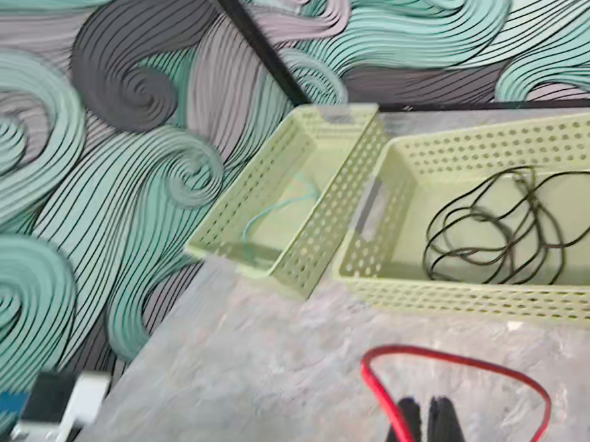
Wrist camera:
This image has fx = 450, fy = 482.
pixel 119,37 camera range ... 0.766 m
Euclidean pixel 493,268–pixel 76,135 ... 0.615 m
depth of pixel 76,135 ... 0.751 m
pixel 299,282 depth estimate ... 0.636 m
pixel 428,113 farther than pixel 493,268 by ... 0.256 m
pixel 340,373 depth estimate ... 0.533 m
pixel 456,227 depth (from camera) ... 0.550 m
